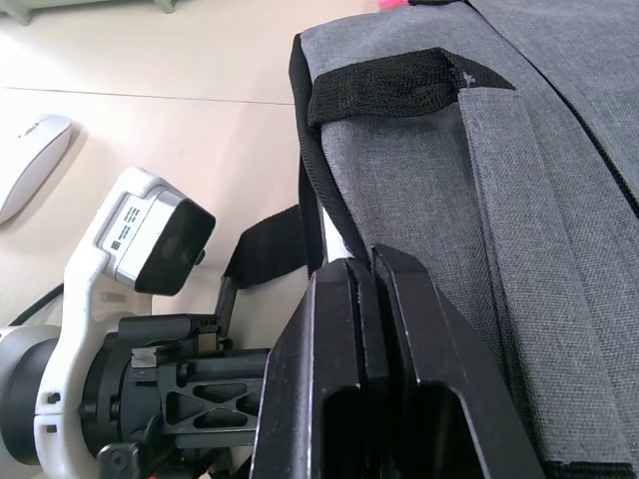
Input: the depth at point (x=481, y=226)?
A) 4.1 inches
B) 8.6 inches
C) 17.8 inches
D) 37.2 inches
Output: A
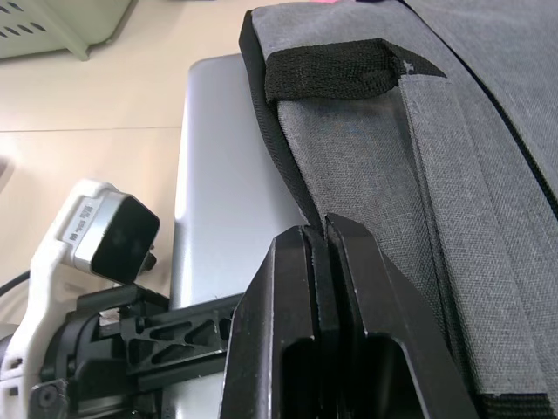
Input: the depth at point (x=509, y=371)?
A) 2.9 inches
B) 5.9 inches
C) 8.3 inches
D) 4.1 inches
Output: A
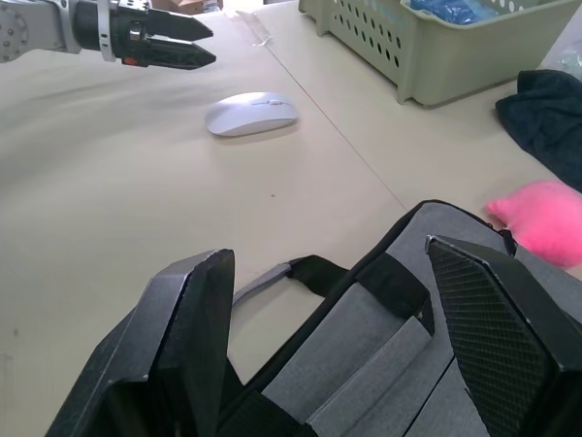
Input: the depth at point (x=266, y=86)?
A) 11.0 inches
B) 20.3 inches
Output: B
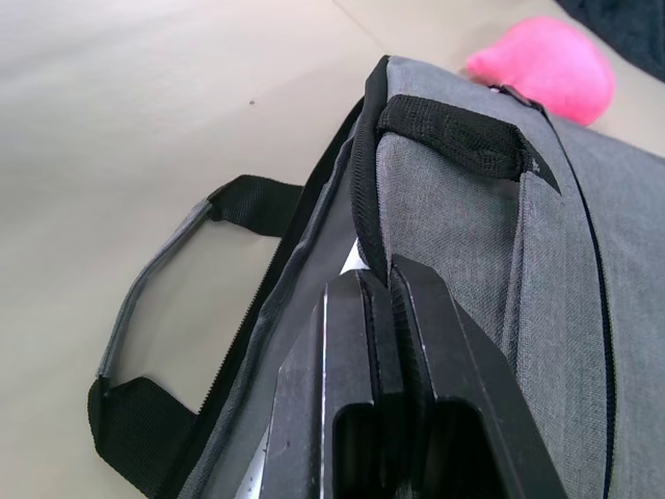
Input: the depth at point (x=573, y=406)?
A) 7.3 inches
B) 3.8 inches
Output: B
